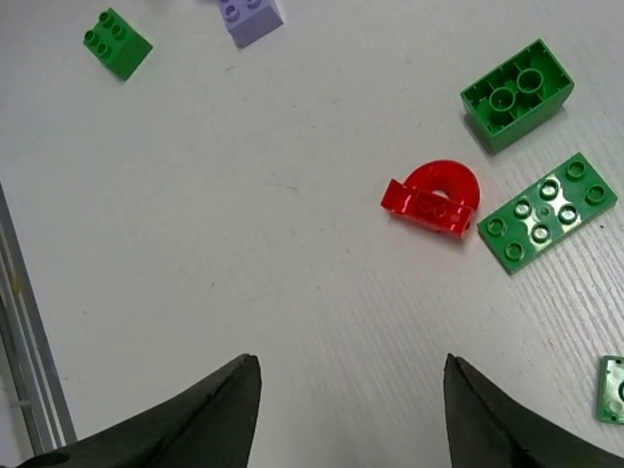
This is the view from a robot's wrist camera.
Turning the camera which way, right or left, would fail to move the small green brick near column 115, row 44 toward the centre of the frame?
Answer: right
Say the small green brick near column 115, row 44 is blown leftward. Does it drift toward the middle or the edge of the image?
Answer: the edge
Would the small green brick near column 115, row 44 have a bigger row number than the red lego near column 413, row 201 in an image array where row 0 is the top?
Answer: no
